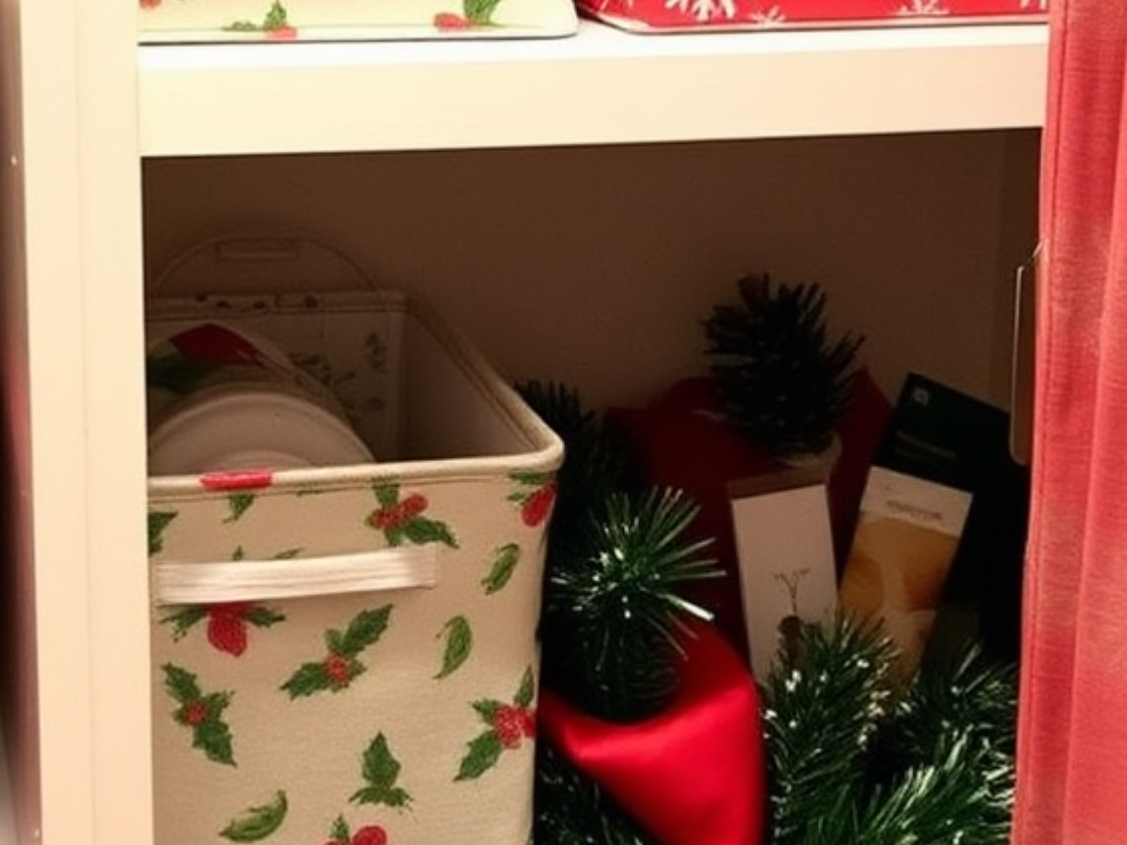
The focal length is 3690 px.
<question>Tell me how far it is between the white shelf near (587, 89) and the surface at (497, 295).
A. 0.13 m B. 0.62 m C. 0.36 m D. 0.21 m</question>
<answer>B</answer>
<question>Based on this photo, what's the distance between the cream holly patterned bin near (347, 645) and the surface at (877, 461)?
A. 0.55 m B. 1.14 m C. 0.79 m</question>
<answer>A</answer>
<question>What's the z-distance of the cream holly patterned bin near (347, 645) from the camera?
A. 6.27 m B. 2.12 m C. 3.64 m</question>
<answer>B</answer>
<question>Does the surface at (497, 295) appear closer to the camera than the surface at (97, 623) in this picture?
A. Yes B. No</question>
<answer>B</answer>
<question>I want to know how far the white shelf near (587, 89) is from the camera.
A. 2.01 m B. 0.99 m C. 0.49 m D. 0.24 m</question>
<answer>A</answer>
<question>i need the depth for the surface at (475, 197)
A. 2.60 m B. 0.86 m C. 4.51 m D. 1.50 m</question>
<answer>A</answer>
